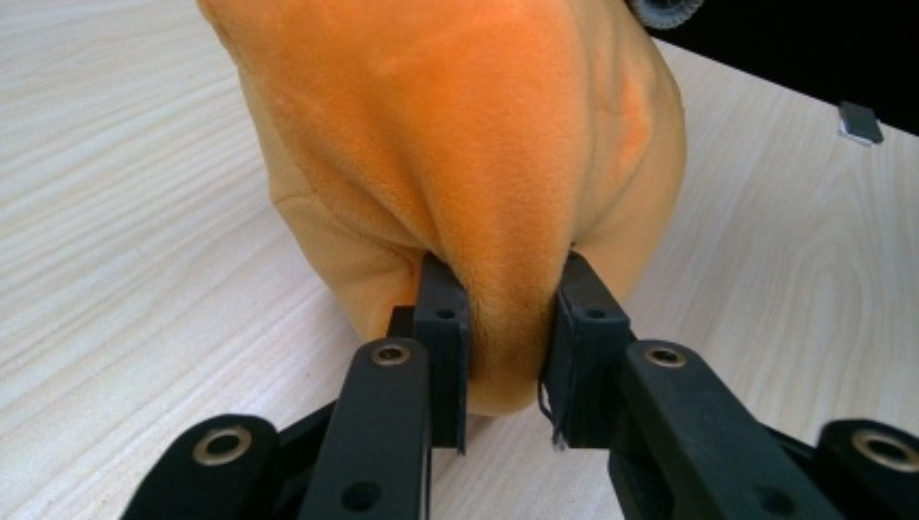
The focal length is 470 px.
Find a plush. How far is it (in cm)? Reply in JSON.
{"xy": [471, 128], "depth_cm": 7.6}
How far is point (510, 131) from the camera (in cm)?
7.6
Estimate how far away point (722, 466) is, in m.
0.05
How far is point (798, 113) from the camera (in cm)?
31.6
